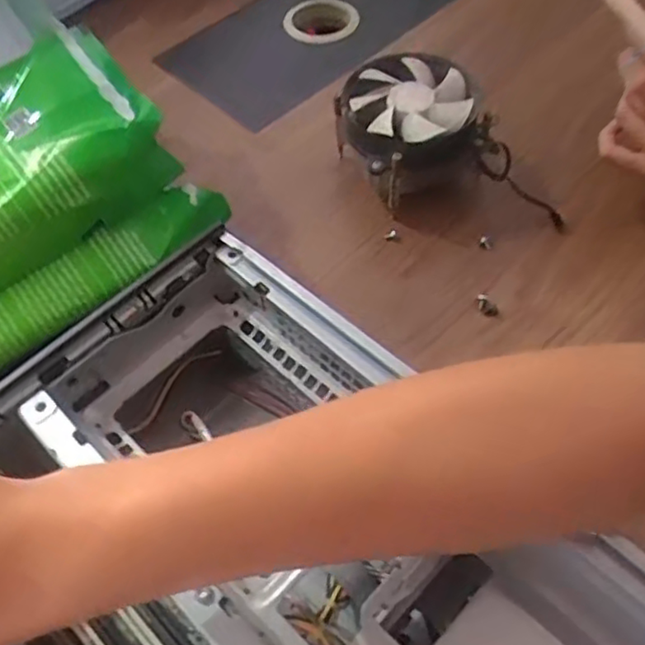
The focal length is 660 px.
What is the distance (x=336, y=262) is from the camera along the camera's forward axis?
0.471m

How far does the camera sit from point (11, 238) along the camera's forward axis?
14.36 inches

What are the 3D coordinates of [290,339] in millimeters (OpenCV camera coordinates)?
(-17, 9, 343)

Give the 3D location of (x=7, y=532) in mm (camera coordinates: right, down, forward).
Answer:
(-80, 53, 167)

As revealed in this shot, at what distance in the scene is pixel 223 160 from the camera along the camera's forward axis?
0.522 metres

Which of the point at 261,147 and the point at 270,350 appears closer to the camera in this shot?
the point at 270,350

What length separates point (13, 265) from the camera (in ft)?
1.231

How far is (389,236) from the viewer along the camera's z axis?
468 millimetres

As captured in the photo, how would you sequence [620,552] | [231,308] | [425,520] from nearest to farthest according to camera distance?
[425,520] < [620,552] < [231,308]

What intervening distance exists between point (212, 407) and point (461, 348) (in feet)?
0.544

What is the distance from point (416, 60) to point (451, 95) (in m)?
0.039

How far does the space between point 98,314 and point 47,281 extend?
0.306ft

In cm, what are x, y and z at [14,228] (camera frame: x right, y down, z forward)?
(-17.0, -5.2, 36.3)

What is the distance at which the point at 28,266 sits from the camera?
38.2 cm

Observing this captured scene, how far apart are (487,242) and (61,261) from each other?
282mm

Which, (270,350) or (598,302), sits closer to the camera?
(270,350)

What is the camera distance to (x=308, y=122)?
0.528 meters

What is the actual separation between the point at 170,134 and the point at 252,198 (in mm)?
93

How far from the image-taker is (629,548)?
25.4 cm

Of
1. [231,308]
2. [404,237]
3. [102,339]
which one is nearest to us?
[102,339]

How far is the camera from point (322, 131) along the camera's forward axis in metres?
0.525

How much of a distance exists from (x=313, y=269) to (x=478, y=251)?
4.63 inches
